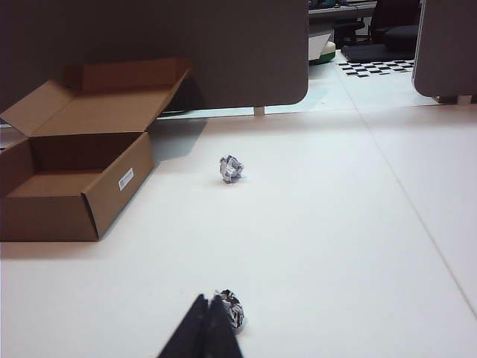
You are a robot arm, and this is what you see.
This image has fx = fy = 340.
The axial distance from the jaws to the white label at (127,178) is 0.316 m.
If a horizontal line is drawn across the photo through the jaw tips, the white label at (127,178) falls above it.
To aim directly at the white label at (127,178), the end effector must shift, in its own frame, down.
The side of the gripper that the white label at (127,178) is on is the left.
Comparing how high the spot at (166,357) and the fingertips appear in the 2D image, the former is lower.
